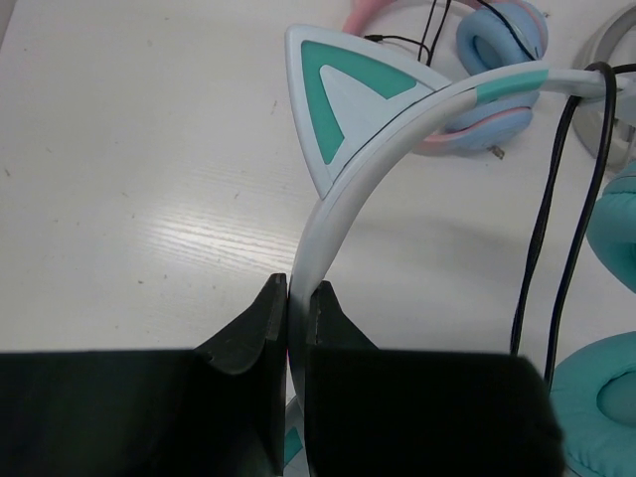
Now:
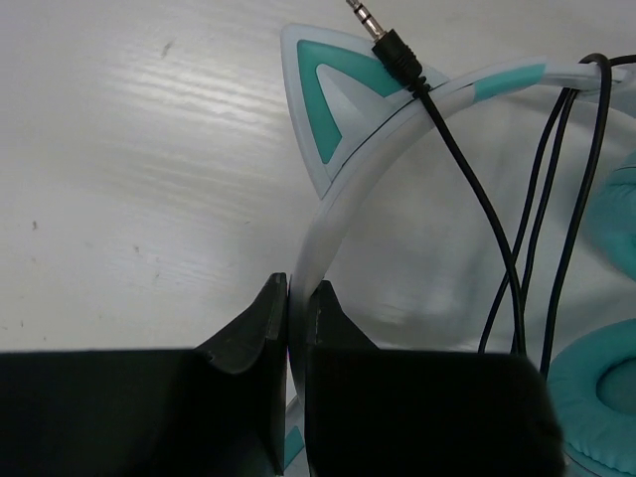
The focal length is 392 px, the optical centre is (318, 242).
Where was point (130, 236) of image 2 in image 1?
[214, 280]
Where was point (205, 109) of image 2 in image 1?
[255, 219]
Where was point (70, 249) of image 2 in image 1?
[182, 288]
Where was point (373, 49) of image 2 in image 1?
moved
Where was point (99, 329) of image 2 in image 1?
[191, 333]
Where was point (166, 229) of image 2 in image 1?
[232, 276]
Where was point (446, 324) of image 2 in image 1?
[379, 326]
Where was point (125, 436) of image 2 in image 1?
on the gripper
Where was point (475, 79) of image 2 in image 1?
moved
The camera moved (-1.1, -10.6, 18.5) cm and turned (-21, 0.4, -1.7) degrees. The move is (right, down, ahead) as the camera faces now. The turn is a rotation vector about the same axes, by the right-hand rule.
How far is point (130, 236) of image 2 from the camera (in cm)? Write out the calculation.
Same point in image 1: (214, 280)
Lens distortion: small
With the camera's turn undone = (214, 280) rotated by (21, -0.4, 1.7) degrees = (209, 130)
Disparity in y = 130 - 236 = -106 px
Pixels from centre = 130 - 242 = -112 px
Depth = (focal length * move down - pixels from centre * move ahead) / disparity = (392 * (-10.6) - (-112) * 18.5) / (-106) = (-4155.2 - (-2072)) / (-106) = -2083.2 / (-106) = 19.7 cm
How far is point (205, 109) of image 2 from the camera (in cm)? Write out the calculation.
Same point in image 1: (255, 219)
Lens distortion: small
With the camera's turn undone = (255, 219) rotated by (21, -0.4, 1.7) degrees = (249, 62)
Disparity in y = 62 - 109 = -47 px
Pixels from centre = 62 - 242 = -180 px
Depth = (focal length * move down - pixels from centre * move ahead) / disparity = (392 * (-10.6) - (-180) * 18.5) / (-47) = (-4155.2 - (-3330)) / (-47) = -825.2 / (-47) = 17.6 cm
